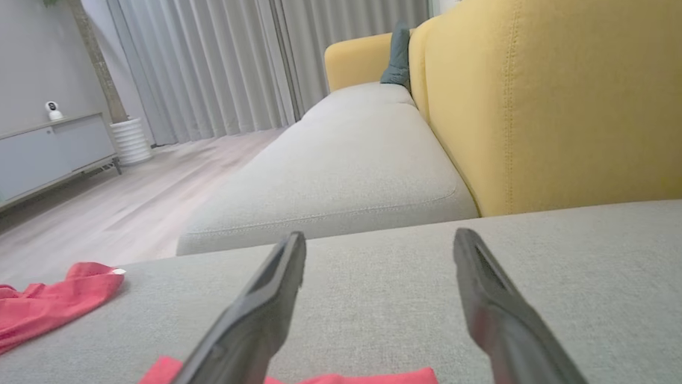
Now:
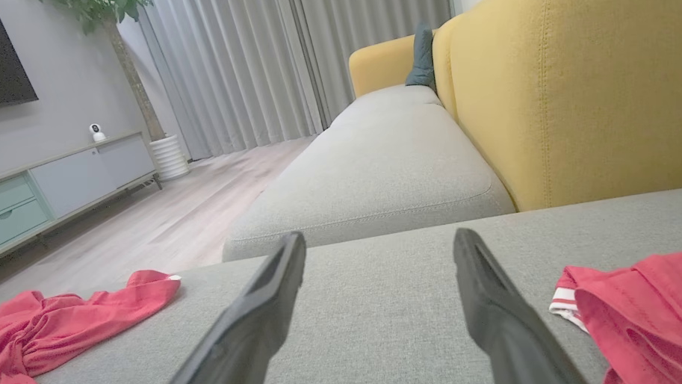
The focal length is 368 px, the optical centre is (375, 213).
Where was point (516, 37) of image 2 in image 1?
[486, 43]
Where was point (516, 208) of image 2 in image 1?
[479, 213]
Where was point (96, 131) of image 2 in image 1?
[53, 109]
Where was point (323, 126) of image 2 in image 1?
[296, 118]
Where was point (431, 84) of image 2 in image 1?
[405, 84]
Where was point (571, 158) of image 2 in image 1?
[533, 166]
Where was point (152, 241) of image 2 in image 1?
[107, 229]
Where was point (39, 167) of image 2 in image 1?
out of view
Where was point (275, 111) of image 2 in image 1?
[246, 100]
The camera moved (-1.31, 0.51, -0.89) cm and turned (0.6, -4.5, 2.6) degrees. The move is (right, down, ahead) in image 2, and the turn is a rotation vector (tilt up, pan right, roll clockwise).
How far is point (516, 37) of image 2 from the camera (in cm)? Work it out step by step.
Match in image 1: (486, 43)
Lens distortion: small
Corrected for the turn = (486, 43) rotated by (-0.6, 4.5, -2.6) degrees = (510, 38)
Shift in x = 510 - 516 = -6 px, too small to triangulate
Estimated depth ≈ 53.0 cm
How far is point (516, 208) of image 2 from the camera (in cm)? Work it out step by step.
Match in image 1: (479, 213)
Lens distortion: small
Corrected for the turn = (479, 213) rotated by (-0.6, 4.5, -2.6) degrees = (511, 211)
Shift in x = 511 - 516 = -5 px, too small to triangulate
Estimated depth ≈ 66.9 cm
